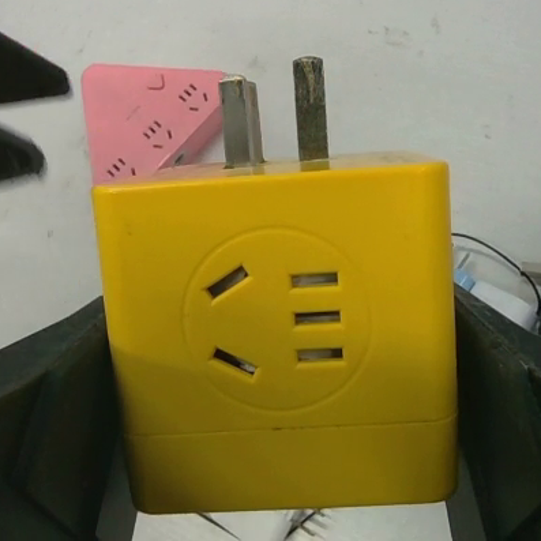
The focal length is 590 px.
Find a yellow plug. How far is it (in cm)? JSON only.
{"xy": [274, 260], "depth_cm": 9.3}
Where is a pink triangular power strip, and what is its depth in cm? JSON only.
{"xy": [150, 104], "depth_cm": 48.5}
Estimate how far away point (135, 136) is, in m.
0.480
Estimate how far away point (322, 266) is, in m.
0.093
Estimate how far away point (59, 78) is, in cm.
29.6
